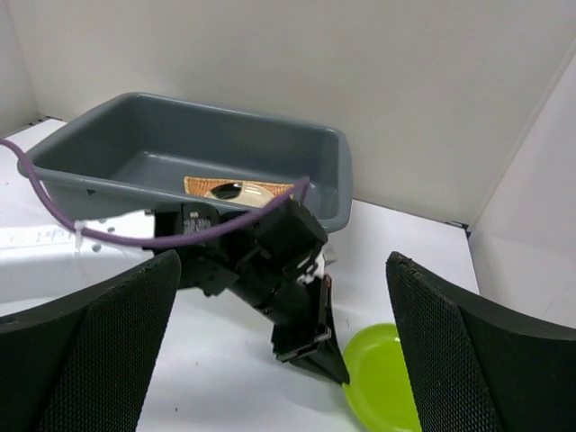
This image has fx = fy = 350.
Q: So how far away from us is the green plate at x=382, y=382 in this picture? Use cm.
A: 46.1 cm, roughly.
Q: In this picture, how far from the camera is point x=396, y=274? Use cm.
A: The camera is 13.4 cm from point x=396, y=274.
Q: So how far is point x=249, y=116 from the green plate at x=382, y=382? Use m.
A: About 0.560 m apart.
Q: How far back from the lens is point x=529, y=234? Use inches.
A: Maybe 22.9 in.
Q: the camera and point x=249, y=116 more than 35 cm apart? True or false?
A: True.
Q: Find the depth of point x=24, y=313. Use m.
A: Roughly 0.083 m.
